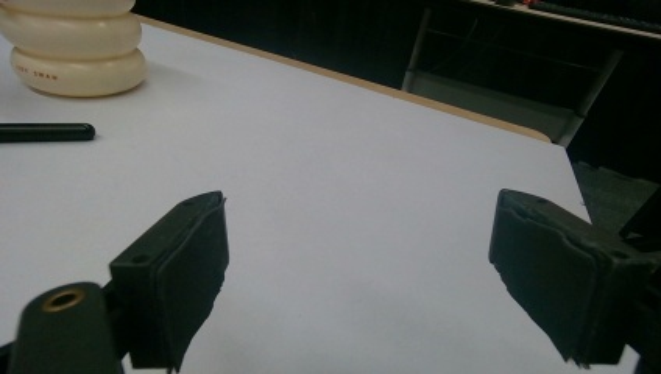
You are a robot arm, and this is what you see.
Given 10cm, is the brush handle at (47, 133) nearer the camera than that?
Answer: no
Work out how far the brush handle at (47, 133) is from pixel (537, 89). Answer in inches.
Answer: 68.4in
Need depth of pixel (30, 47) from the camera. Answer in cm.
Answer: 26.5cm
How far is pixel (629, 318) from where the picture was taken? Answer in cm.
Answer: 6.4cm
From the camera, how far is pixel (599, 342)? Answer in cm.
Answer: 6.5cm
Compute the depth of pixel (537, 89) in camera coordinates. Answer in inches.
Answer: 59.1in
